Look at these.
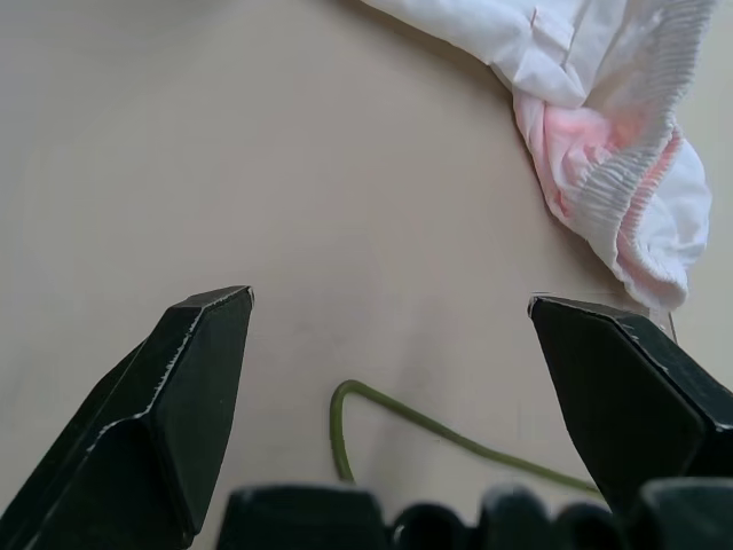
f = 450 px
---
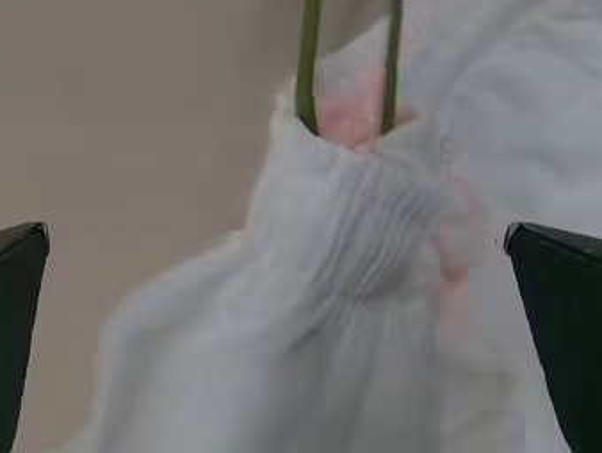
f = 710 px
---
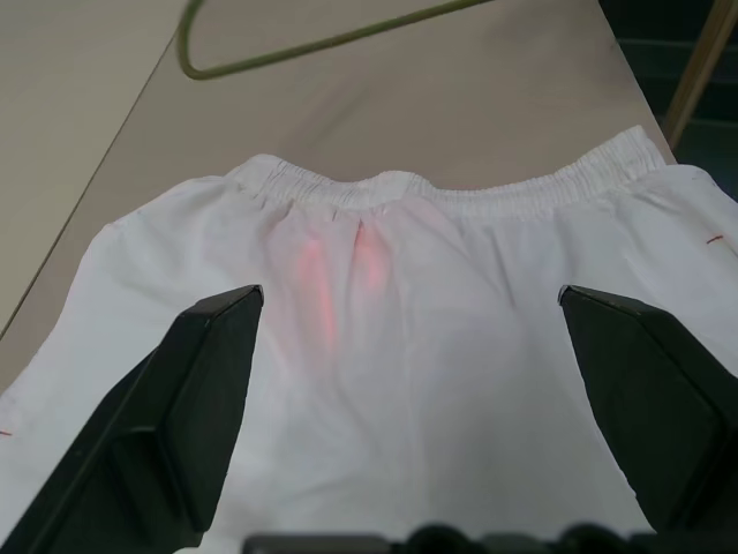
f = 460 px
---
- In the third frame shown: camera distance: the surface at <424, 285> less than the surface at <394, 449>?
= no
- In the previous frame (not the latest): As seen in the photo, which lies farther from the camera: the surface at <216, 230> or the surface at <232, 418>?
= surface at <216, 230>
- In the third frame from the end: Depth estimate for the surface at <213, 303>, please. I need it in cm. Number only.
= 8
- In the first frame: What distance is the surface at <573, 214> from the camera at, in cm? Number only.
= 24
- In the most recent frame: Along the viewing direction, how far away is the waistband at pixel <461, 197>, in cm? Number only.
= 24
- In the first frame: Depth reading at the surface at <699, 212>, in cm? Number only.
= 25
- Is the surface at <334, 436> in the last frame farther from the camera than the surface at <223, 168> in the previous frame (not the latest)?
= no
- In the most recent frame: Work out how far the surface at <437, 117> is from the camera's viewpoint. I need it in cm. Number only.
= 30
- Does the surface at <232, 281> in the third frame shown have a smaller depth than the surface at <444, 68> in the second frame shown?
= yes
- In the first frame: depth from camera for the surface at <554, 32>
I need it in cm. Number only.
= 23
